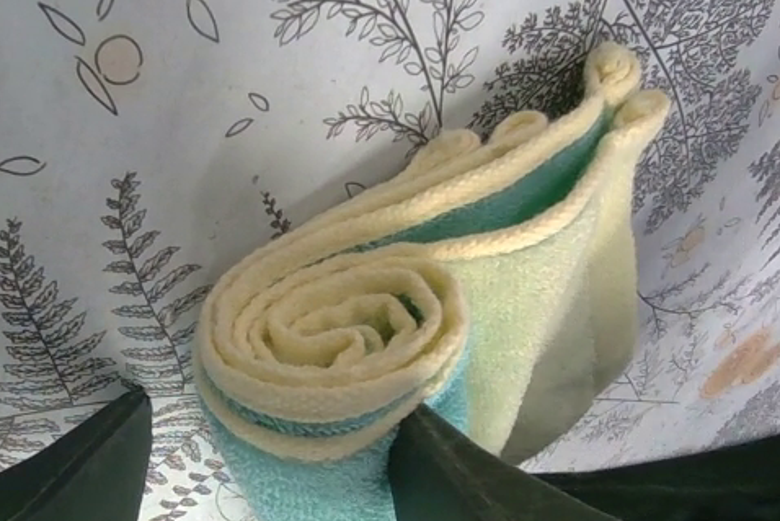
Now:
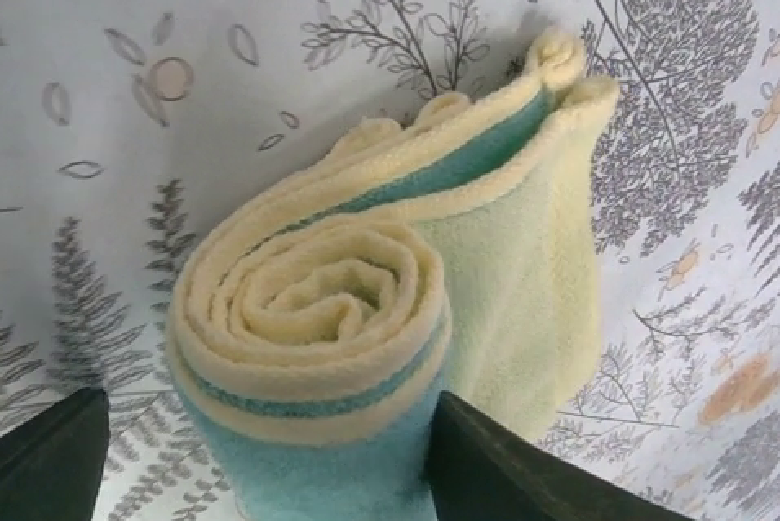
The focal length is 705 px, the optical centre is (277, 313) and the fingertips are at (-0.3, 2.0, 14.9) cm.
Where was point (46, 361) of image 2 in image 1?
out of view
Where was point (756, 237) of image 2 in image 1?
[765, 209]
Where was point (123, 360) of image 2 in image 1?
[84, 368]
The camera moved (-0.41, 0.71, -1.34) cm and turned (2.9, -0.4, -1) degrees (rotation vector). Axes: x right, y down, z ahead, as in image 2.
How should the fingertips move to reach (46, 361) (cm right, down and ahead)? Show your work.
Same point in image 1: out of view, so can't triangulate
Depth ≈ 14.0 cm
Right of the camera = (x - centre x) · depth / focal length = (46 - 277) · 14.0 / 705 = -4.6 cm
Down from the camera = (y - centre y) · depth / focal length = (361 - 313) · 14.0 / 705 = 1.0 cm
Offset = (right, down, depth) - fingertips = (-4.6, 1.0, 14.0) - (-0.3, 2.0, 14.9) = (-4.3, -1.0, -0.9) cm
Is that point where the fingertips would close? maybe
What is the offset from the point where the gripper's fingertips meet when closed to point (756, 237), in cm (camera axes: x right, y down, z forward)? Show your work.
Same point in image 1: (765, 209)
Lens distortion: small
With the camera's turn undone = (765, 209) rotated by (-2.9, 0.4, 1) degrees = (771, 253)
Shift in y = 253 - 237 = 16 px
Pixels from centre = 253 - 313 = -60 px
Depth = (focal length · move down - pixels from centre · move ahead) / shift = (705 · 0.71 - (-60) · (-1.34)) / 16 = (500.55 - 80.4) / 16 = 420.15 / 16 = 26.3 cm
Right of the camera ≈ 18.1 cm
Down from the camera ≈ -2.8 cm
Offset = (right, down, depth) - fingertips = (18.1, -2.8, 26.3) - (-0.3, 2.0, 14.9) = (18.4, -4.8, 11.4) cm
Is that point where the fingertips would close? no
